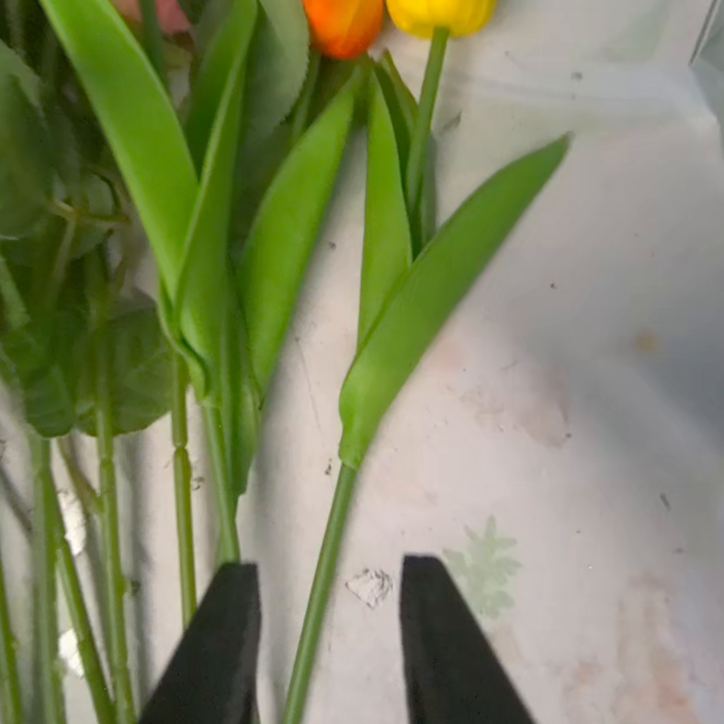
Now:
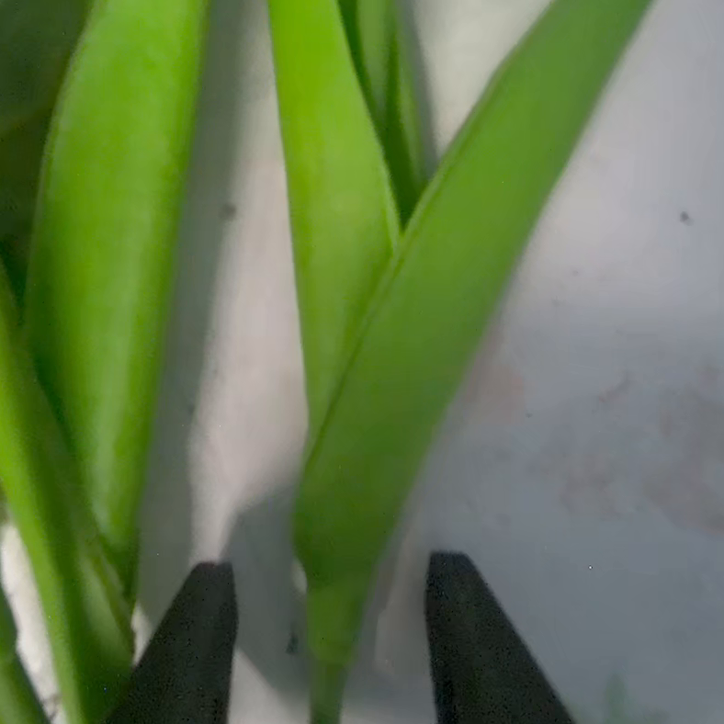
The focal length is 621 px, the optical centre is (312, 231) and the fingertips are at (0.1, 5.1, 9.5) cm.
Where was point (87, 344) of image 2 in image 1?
[263, 289]
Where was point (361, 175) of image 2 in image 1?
[397, 235]
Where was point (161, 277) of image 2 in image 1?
[303, 263]
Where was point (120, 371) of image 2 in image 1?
[276, 303]
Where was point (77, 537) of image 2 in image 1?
[244, 375]
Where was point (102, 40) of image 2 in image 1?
[295, 160]
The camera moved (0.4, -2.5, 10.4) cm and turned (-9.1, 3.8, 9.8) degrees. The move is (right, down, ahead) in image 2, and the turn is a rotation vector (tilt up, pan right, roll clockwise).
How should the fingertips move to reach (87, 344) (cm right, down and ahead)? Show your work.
In image 1: (263, 289)
Lens distortion: small
Corrected for the turn = (263, 289) rotated by (9.1, -3.8, -9.8) degrees = (224, 202)
Parallax in y = 202 − 344 = -142 px
Pixels from centre = 202 − 231 = -29 px
Depth = (focal length × move down − pixels from centre × move ahead) ÷ parallax = (621 × (-2.5) − (-29) × 10.4) ÷ (-142) = (-1552.5 − (-301.6)) ÷ (-142) = -1250.9 ÷ (-142) = 8.8 cm
Right of the camera = (x − centre x) × depth ÷ focal length = (87 − 312) × 8.8 ÷ 621 = -3.2 cm
Down from the camera = (y − centre y) × depth ÷ focal length = (344 − 231) × 8.8 ÷ 621 = 1.6 cm
Offset = (right, down, depth) − fingertips = (-3.2, 1.6, 8.8) − (0.1, 5.1, 9.5) = (-3.3, -3.5, -0.7) cm
If I closed now, would that point be between the fingertips? no
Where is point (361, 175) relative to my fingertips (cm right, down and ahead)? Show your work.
In image 1: (397, 235)
Lens distortion: small
Corrected for the turn = (397, 235) rotated by (9.1, -3.8, -9.8) degrees = (347, 125)
Parallax in y = 125 − 175 = -50 px
Pixels from centre = 125 − 231 = -106 px
Depth = (focal length × move down − pixels from centre × move ahead) ÷ parallax = (621 × (-2.5) − (-106) × 10.4) ÷ (-50) = (-1552.5 − (-1102.4)) ÷ (-50) = -450.1 ÷ (-50) = 9.0 cm
Right of the camera = (x − centre x) × depth ÷ focal length = (361 − 312) × 9.0 ÷ 621 = 0.7 cm
Down from the camera = (y − centre y) × depth ÷ focal length = (175 − 231) × 9.0 ÷ 621 = -0.8 cm
Offset = (right, down, depth) − fingertips = (0.7, -0.8, 9.0) − (0.1, 5.1, 9.5) = (0.6, -5.9, -0.5) cm
If I closed now, would that point be between the fingertips? no
